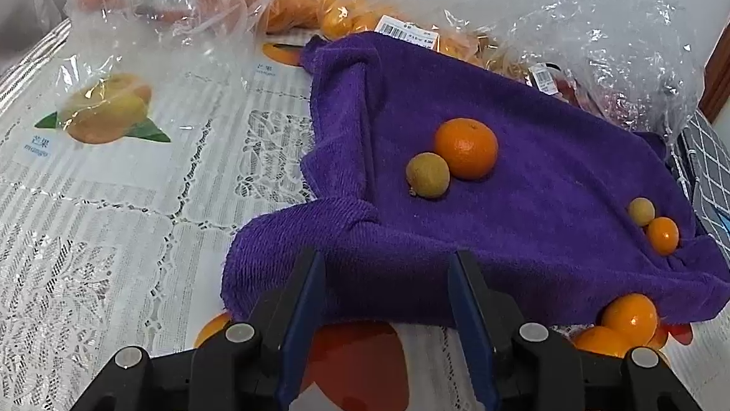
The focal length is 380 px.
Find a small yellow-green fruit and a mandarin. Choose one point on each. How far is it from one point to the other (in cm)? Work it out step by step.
Small yellow-green fruit: at (427, 174), depth ≈ 20.7 cm
Mandarin: at (466, 148), depth ≈ 22.9 cm
Difference in the image plane ≈ 3.0 cm
Depth difference = 22.9 - 20.7 = 2.2 cm
Total distance = sqrt(difference in the image plane^2 + depth difference^2) = sqrt(3.0^2 + 2.2^2) = 3.7 cm
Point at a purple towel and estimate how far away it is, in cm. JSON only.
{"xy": [517, 166], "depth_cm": 27.8}
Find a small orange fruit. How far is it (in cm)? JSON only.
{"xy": [662, 235], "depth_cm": 24.3}
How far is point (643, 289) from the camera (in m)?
0.173
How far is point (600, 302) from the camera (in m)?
0.168
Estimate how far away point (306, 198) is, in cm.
19.1
